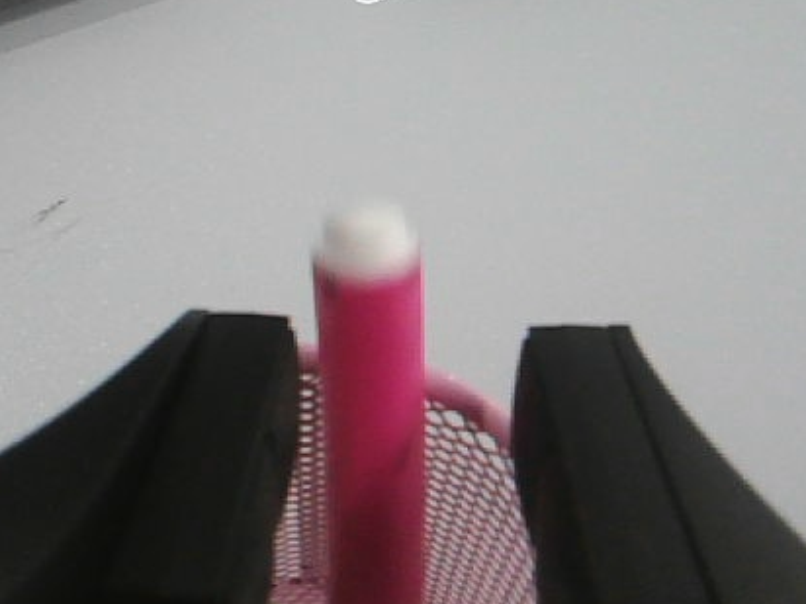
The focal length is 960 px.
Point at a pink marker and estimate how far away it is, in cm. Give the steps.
Pixel: (366, 270)
Edges: (325, 441), (423, 439)
Apparent size = sqrt((423 - 325)**2 + (441 - 439)**2) = 98 px
True size ~ 1.2 cm
Depth = focal length * true size / apparent size = 960 * 1.2 / 98 = 11.8 cm
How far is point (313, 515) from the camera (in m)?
0.182
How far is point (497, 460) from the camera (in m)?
0.199
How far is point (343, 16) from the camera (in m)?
0.355
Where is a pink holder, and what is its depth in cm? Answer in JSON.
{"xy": [480, 554], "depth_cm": 18.9}
